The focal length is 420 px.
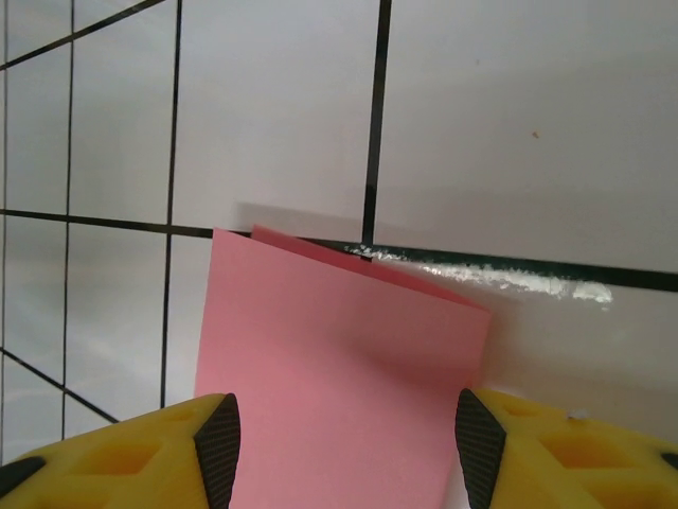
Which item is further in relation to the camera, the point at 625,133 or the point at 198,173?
the point at 198,173

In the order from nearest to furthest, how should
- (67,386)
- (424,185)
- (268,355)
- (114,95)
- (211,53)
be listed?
(424,185) < (268,355) < (211,53) < (114,95) < (67,386)

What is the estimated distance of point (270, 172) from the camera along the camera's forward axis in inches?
5.69

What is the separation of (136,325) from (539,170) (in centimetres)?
18.1

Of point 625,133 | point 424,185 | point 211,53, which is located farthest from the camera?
point 211,53

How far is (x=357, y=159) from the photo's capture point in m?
0.124

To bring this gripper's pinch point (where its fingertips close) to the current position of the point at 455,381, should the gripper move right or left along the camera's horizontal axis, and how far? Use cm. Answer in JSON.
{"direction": "right", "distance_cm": 2.7}

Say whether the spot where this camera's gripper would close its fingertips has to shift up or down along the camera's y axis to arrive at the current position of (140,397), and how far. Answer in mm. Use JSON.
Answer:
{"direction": "down", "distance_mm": 31}

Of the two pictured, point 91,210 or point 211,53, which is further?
point 91,210

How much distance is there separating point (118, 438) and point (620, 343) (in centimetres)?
9.9

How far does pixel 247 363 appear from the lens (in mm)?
147

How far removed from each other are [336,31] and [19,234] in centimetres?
26.7

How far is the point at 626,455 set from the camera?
6.1 centimetres

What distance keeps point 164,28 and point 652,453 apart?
0.212 meters

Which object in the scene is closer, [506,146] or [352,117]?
[506,146]

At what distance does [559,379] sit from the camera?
95 mm

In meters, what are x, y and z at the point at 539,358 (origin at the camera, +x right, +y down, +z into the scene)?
(0.047, 0.023, 0.097)

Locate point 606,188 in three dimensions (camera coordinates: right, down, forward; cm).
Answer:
(5.7, -1.5, 8.9)

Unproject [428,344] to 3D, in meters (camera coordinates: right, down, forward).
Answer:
(0.023, 0.022, 0.109)

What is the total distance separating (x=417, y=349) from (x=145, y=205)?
0.143m

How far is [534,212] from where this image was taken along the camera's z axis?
0.318ft

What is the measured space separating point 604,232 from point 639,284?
1.3 cm

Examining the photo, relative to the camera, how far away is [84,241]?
225 mm

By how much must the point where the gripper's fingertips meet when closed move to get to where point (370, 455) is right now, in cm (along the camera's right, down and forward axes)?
(0.7, 2.2, 2.8)

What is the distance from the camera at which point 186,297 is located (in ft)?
0.569

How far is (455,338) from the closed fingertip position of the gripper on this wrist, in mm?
33

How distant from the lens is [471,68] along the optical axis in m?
0.104
